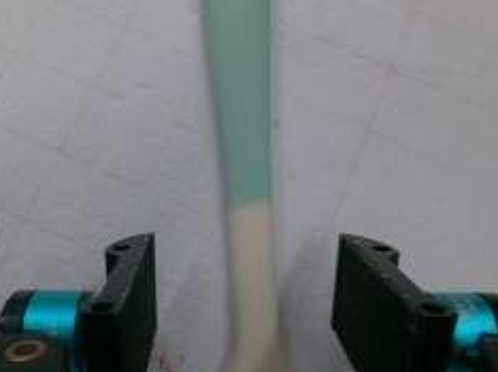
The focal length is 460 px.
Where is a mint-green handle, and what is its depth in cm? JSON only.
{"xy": [241, 124], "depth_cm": 12.1}
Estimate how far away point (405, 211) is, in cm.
12.0
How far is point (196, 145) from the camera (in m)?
0.120
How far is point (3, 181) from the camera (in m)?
0.117
